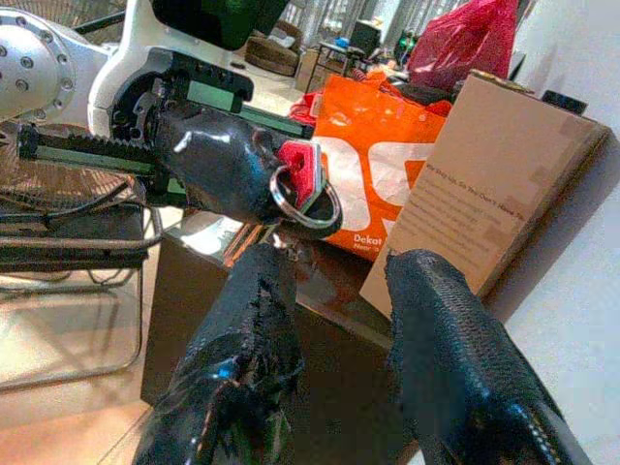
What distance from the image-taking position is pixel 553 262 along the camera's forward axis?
0.52 metres

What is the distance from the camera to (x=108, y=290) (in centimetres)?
121.4

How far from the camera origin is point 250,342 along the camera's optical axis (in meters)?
0.06

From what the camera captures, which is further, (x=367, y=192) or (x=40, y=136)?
(x=367, y=192)

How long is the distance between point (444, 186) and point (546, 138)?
0.14 metres

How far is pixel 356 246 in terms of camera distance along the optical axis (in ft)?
2.45

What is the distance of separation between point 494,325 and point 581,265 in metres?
0.48

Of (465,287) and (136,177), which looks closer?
(465,287)

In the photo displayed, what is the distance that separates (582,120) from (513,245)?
17.3cm

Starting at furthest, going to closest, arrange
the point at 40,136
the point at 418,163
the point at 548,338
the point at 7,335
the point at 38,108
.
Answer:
the point at 7,335 → the point at 418,163 → the point at 548,338 → the point at 38,108 → the point at 40,136

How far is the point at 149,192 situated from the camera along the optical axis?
0.14 metres

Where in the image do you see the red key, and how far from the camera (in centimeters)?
[301, 171], 9.4 centimeters

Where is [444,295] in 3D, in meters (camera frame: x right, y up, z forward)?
(0.026, -0.013, 0.074)

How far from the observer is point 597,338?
1.207 ft

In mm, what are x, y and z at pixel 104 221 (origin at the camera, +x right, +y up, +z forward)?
(-469, 16, 880)

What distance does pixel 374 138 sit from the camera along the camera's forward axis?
703mm

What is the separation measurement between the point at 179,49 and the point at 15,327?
116.9cm

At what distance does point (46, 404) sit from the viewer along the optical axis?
0.85 metres
